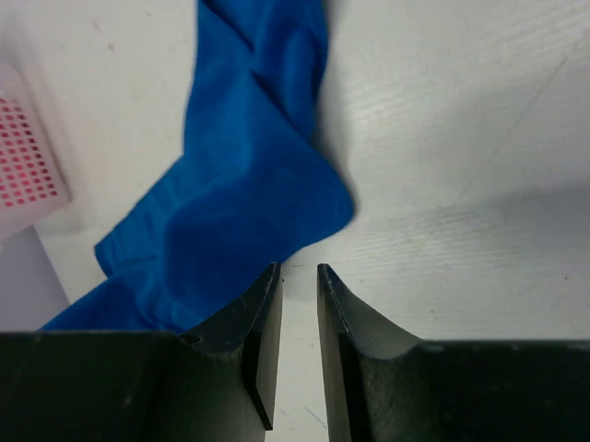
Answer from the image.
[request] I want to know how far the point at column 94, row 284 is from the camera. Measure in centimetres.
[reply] Around 59.3 centimetres.
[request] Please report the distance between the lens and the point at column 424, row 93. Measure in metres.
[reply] Close to 0.162 metres.
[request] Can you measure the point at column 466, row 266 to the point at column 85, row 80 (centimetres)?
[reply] 39.6 centimetres
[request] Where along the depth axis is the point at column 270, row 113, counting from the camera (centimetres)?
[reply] Depth: 18.7 centimetres.
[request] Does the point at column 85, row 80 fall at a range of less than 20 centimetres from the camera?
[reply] No
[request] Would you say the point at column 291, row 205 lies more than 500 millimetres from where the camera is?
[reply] No
